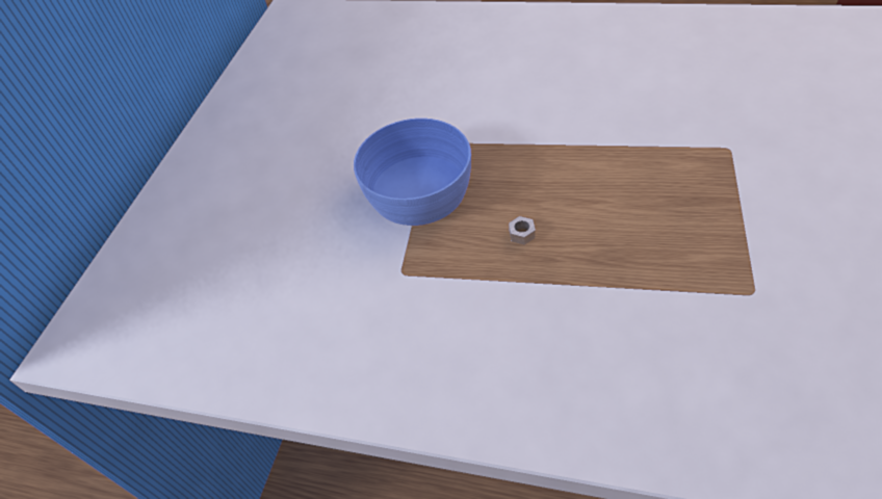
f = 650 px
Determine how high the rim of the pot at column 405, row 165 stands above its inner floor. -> 5.1 cm
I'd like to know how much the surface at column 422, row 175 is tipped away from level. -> 0°
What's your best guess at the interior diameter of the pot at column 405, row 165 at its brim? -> 12.8 cm
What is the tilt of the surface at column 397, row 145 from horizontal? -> 78°
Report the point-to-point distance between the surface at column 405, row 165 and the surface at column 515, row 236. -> 18.1 cm
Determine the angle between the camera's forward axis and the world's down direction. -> 40°
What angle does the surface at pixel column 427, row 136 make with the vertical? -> 10°
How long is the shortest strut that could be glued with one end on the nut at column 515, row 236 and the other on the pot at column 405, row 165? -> 6.4 cm
